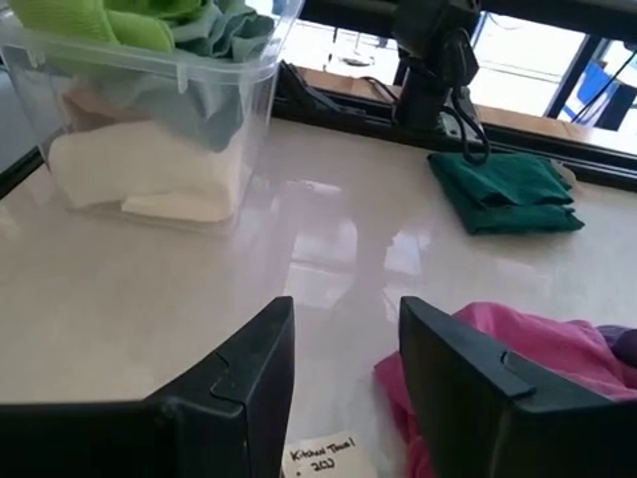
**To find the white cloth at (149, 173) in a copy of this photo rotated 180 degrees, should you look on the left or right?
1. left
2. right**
2. right

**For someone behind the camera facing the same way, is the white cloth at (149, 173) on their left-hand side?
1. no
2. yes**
2. yes

